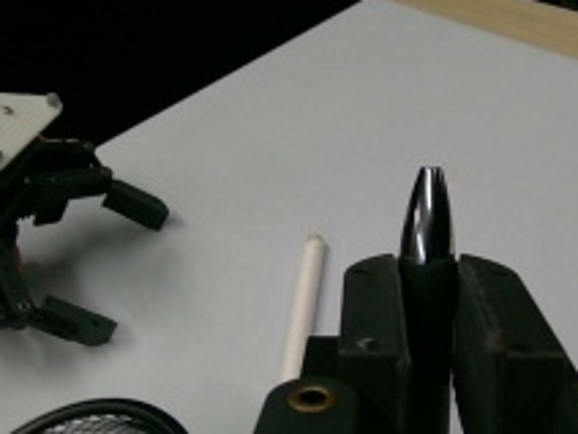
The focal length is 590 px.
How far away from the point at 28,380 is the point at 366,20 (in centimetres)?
42.0

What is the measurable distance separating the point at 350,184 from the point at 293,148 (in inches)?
2.66

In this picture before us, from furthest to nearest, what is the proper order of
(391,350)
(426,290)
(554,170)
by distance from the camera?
1. (554,170)
2. (426,290)
3. (391,350)

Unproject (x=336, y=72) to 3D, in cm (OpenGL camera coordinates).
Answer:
(4.2, 12.2, -51.1)

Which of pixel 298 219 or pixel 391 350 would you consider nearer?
pixel 391 350

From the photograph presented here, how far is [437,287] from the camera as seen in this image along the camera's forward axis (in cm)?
9.8

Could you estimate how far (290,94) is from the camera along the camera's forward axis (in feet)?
1.661

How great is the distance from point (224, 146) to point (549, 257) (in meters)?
0.265

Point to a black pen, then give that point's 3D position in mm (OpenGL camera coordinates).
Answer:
(423, 328), at (23, -19, -99)

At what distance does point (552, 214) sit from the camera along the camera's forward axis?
32.5 cm

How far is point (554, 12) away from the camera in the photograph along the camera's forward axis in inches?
20.86

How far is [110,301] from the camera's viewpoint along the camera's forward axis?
0.381 meters

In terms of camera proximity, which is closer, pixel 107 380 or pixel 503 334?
pixel 503 334

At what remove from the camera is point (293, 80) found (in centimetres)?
52.1

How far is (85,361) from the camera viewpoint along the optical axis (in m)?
0.349

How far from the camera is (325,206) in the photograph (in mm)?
387

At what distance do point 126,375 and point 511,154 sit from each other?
0.879ft

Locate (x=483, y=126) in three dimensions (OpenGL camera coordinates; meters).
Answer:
(0.135, 0.063, -0.402)
